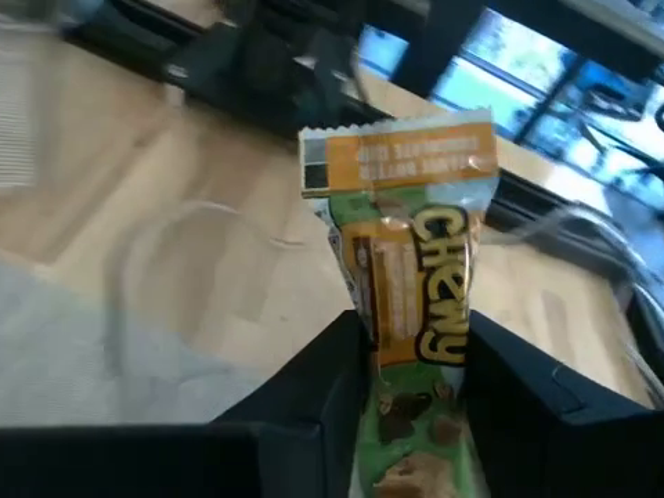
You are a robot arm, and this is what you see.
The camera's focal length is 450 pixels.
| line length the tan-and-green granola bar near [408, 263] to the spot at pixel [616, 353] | 35.0 centimetres |
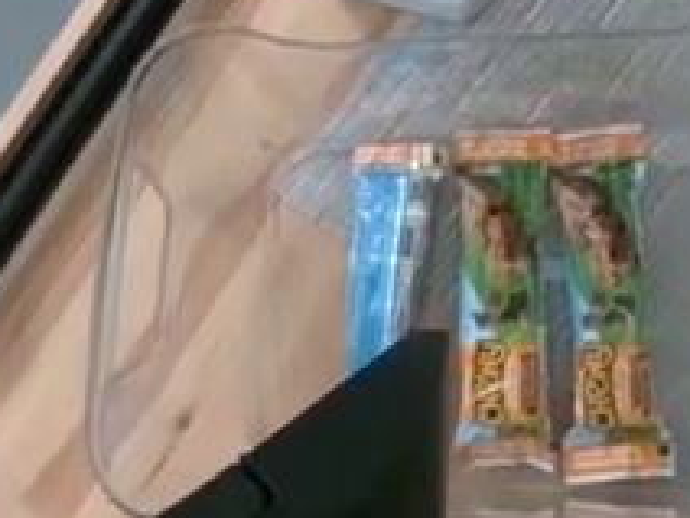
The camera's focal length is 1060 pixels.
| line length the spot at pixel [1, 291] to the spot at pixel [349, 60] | 19.4 centimetres |
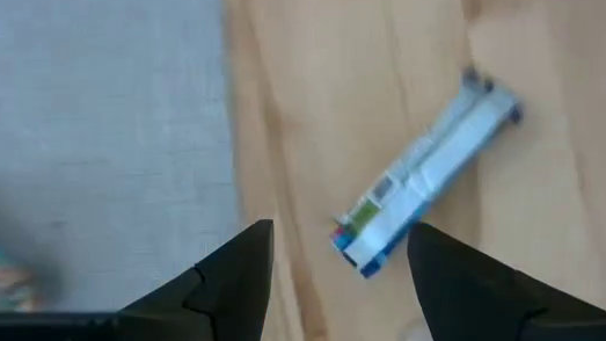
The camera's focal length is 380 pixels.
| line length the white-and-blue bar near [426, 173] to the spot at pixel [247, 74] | 14.0 centimetres |
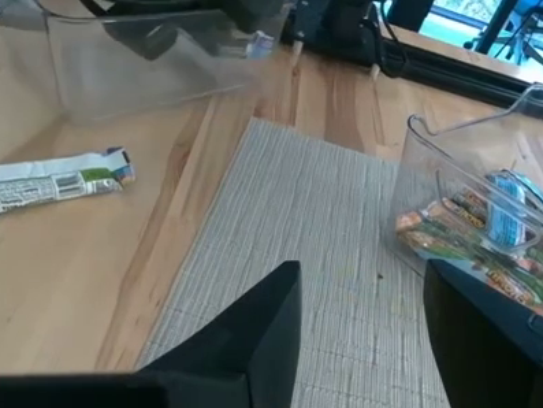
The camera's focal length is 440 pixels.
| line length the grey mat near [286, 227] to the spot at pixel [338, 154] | 12.5 centimetres |
